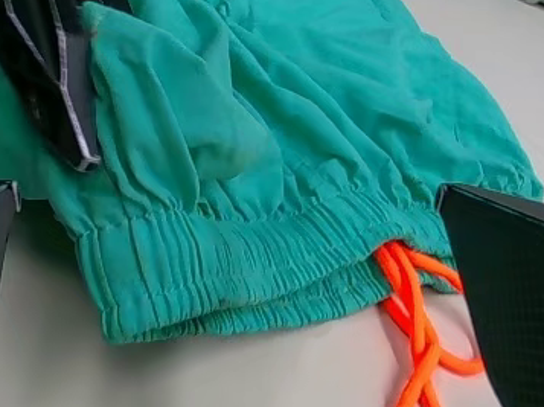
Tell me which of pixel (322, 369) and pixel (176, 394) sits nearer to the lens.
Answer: pixel (176, 394)
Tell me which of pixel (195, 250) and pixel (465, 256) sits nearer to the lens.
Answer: pixel (465, 256)
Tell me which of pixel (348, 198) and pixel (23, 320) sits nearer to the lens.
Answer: pixel (23, 320)
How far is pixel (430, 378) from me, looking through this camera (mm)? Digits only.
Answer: 200
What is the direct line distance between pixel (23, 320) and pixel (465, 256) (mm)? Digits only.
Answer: 114
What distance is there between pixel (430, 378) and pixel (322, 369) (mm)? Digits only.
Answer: 37
